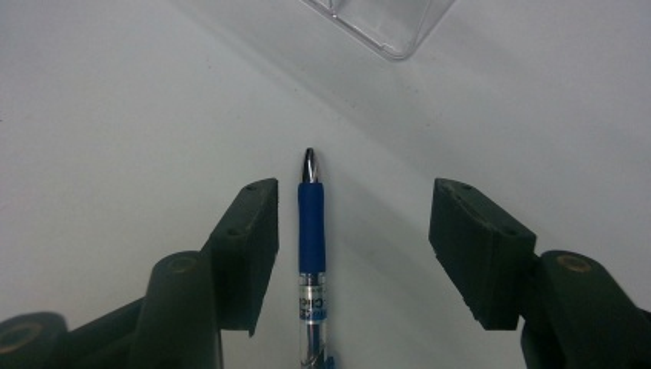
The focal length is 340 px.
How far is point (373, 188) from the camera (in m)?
0.153
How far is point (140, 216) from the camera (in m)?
0.159
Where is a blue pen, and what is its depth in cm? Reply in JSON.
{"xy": [310, 231], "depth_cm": 14.4}
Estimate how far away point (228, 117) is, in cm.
16.3
